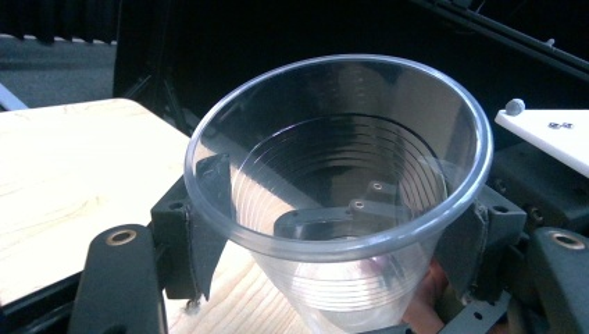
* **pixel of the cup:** (334, 160)
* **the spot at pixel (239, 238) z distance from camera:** 64 mm
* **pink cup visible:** no
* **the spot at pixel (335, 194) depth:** 160 mm
